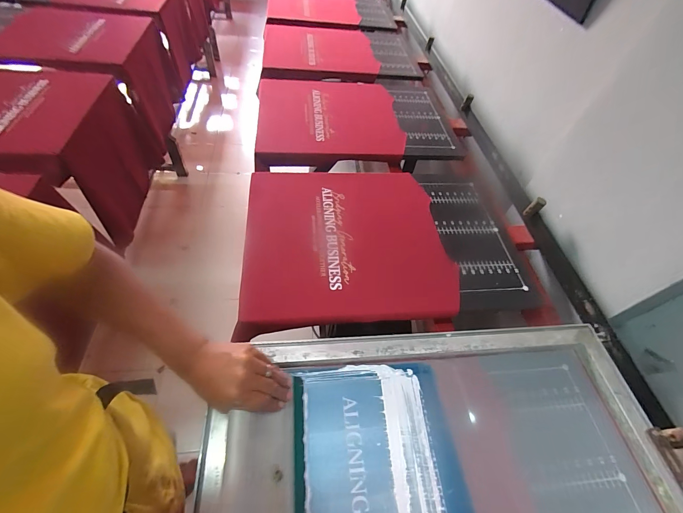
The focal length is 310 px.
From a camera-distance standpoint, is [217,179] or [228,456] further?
[217,179]

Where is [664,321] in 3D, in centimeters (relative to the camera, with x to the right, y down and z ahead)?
(58.9, 11.7, 56.7)

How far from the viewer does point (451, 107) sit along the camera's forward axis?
110.9cm

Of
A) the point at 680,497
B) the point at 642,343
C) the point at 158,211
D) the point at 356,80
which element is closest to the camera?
the point at 680,497

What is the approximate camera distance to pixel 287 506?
1.221ft

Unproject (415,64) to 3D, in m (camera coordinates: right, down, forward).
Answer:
(0.280, -0.730, 1.178)

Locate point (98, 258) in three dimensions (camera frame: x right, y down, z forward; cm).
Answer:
(-30.8, 0.2, 39.4)

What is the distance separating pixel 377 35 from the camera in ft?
4.276

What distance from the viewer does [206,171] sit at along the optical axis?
1.834m

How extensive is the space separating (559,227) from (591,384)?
0.347m

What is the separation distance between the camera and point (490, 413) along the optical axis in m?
0.493

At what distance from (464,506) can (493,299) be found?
0.342 meters

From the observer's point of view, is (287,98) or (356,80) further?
(356,80)

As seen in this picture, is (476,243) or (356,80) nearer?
(476,243)

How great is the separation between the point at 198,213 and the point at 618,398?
72.42 inches

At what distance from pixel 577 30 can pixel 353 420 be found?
3.183ft

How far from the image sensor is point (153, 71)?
4.129 ft

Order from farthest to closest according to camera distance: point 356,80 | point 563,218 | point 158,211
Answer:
point 158,211 > point 356,80 > point 563,218

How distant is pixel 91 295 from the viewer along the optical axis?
0.381 meters

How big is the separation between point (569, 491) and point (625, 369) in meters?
0.242

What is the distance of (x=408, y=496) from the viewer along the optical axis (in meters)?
0.420

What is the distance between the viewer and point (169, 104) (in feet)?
4.443

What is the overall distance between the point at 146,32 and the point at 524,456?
169.7 centimetres
